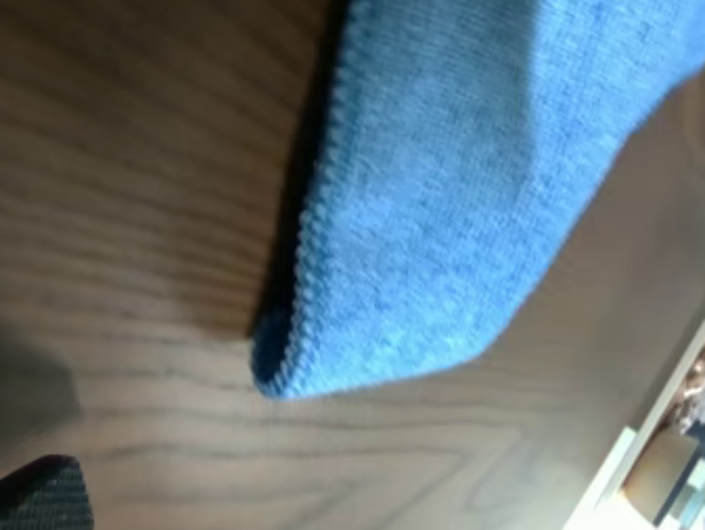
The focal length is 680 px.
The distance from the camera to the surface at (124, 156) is 9.3 centimeters.
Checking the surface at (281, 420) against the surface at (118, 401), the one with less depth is the surface at (118, 401).
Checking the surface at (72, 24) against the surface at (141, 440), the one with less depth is the surface at (72, 24).
